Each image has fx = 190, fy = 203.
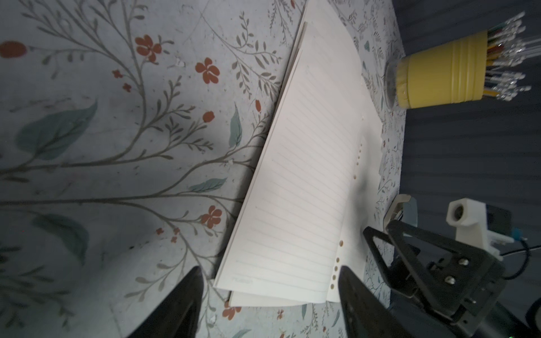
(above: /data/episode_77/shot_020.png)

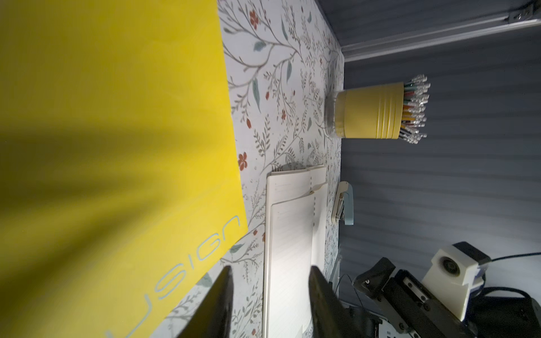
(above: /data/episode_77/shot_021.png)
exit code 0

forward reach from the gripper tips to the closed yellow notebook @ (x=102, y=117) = 0.7 inches.
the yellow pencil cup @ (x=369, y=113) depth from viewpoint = 16.2 inches.
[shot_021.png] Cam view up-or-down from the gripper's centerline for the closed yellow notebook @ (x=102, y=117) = Up.
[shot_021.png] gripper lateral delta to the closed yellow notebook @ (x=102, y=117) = 2.8 inches left.
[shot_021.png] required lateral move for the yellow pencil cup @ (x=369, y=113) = Right.
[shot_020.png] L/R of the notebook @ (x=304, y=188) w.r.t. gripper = Right.
